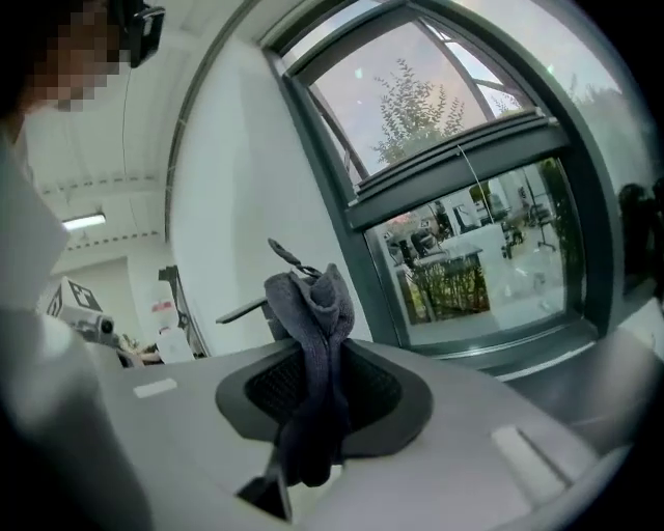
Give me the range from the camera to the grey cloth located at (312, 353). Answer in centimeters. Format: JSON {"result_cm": 8.9}
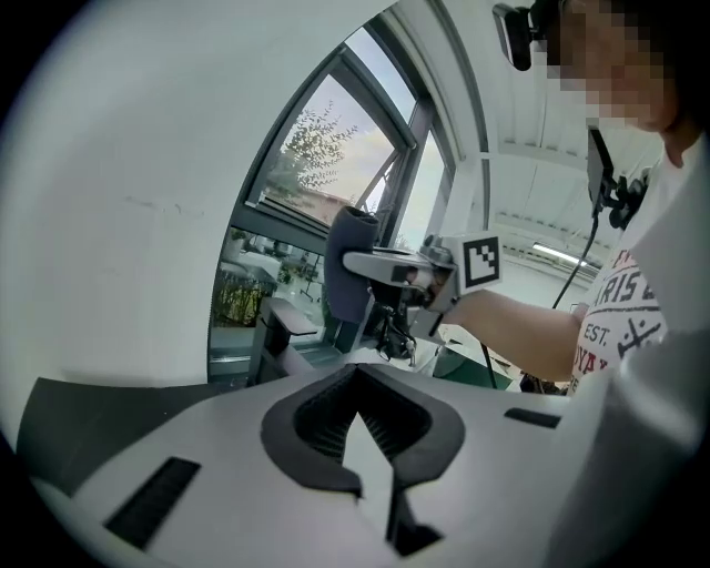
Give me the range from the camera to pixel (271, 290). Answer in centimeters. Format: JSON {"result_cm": 69.8}
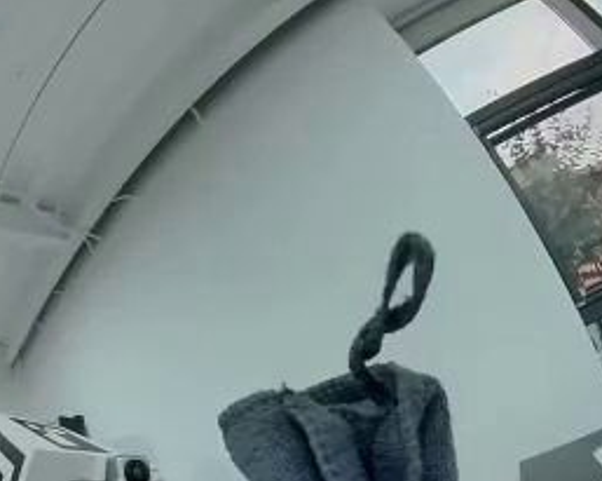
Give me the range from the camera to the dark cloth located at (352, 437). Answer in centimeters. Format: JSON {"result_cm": 8.1}
